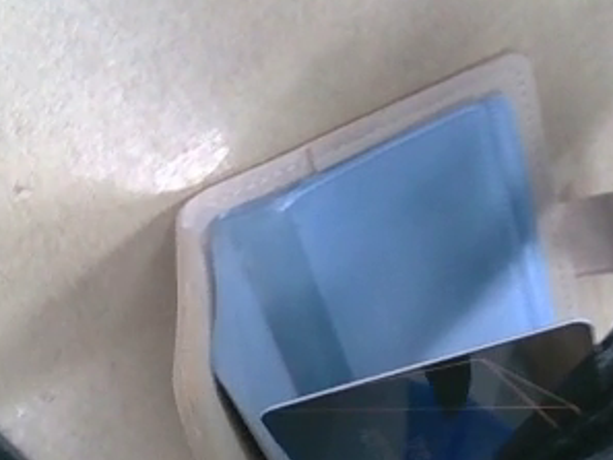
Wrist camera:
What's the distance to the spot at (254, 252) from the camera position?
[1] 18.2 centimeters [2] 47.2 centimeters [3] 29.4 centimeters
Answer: [1] 18.2 centimeters
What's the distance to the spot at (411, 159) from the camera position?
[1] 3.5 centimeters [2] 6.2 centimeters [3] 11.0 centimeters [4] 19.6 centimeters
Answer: [4] 19.6 centimeters
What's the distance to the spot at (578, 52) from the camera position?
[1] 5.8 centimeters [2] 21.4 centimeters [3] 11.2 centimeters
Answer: [2] 21.4 centimeters
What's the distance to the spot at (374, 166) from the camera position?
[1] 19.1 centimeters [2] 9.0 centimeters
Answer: [1] 19.1 centimeters
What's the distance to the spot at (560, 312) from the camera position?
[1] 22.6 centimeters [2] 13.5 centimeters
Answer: [1] 22.6 centimeters
